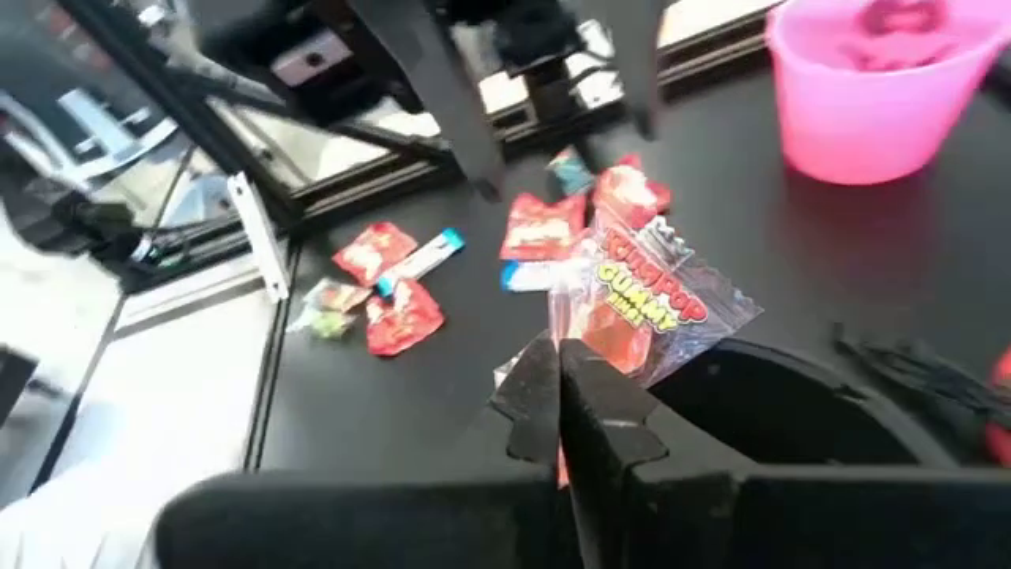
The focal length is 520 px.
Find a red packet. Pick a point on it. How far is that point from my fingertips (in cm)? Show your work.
Where the fingertips would meet: at (553, 369), depth ≈ 10.9 cm
Red packet: at (381, 247), depth ≈ 56.8 cm
Forward = object depth − fingertip depth = 56.8 − 10.9 = 45.9 cm
Right of the fingertips ≈ -14.5 cm
Down from the fingertips ≈ -5.7 cm
Straight-line distance = √(forward² + right² + down²) = √(45.9² + (-14.5)² + (-5.7)²) = 48.5 cm
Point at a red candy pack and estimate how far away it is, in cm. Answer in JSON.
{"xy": [545, 226], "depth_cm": 49.8}
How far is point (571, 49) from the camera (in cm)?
53.6
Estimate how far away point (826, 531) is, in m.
0.04
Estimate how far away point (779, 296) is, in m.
0.39
